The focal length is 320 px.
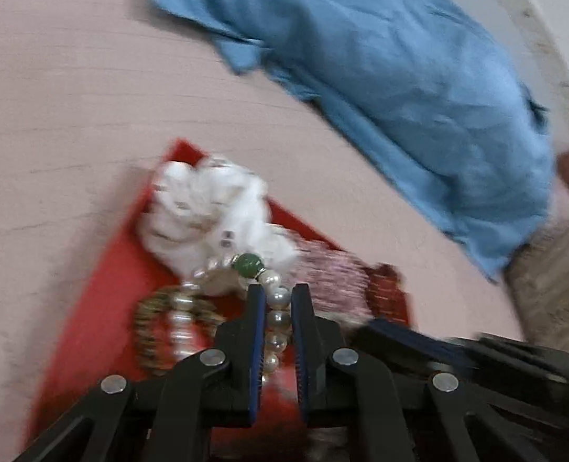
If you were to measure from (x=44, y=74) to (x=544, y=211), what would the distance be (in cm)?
99.6

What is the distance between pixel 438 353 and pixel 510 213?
2.382 feet

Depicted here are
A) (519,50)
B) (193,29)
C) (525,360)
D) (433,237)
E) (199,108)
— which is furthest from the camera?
(519,50)

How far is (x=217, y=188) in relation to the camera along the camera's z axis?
0.502 ft

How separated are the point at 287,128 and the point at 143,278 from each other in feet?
0.901

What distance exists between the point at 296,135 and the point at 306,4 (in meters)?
0.211

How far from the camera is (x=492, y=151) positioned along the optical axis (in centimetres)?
52.9

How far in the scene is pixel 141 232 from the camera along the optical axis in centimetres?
16.3

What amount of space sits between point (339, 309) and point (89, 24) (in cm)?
33.9

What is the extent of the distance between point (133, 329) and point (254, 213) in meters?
0.083

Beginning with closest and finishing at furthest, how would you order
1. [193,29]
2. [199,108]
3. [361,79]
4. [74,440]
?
1. [74,440]
2. [199,108]
3. [193,29]
4. [361,79]

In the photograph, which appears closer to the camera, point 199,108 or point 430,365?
point 430,365

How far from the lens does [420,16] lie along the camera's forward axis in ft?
1.703

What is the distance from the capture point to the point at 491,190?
0.589 m

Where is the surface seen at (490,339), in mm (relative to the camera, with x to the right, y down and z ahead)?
(111, 60, 141)

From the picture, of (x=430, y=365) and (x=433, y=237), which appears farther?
(x=433, y=237)

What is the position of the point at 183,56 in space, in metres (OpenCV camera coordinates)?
(-0.111, -0.190, 0.303)

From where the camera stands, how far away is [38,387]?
0.093 metres

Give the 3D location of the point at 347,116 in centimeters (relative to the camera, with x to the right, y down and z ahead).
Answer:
(10.3, -18.4, 48.9)

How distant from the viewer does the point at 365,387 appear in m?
0.066

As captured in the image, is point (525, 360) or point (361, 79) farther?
point (361, 79)

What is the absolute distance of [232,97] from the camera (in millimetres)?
326

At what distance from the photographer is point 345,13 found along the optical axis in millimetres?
410
